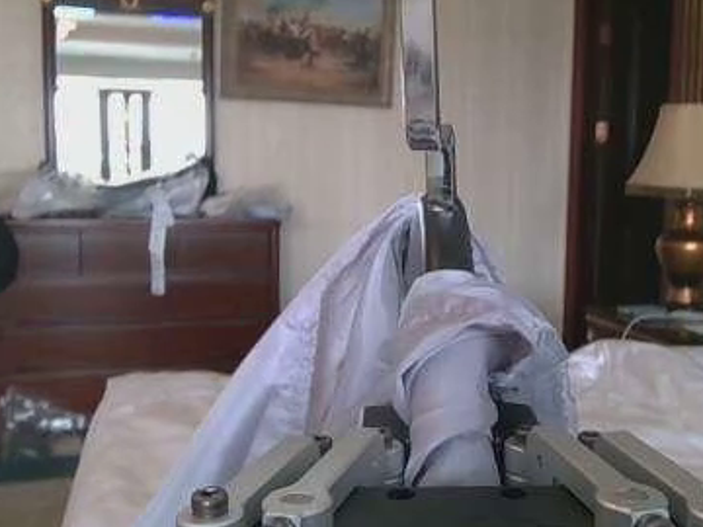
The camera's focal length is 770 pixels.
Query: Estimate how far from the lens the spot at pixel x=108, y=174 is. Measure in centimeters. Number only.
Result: 344
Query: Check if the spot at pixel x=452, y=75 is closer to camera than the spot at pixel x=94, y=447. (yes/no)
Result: no
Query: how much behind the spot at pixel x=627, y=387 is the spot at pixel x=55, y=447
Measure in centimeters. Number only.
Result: 121
